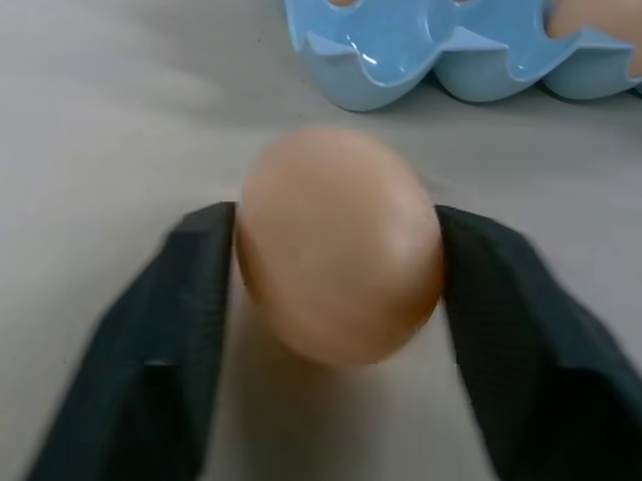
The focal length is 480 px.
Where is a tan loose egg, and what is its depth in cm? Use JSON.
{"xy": [337, 243], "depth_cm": 8.4}
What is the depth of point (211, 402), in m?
0.079
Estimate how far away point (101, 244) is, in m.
0.111
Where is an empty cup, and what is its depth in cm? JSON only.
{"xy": [380, 60], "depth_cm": 15.4}
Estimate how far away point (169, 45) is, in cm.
18.8
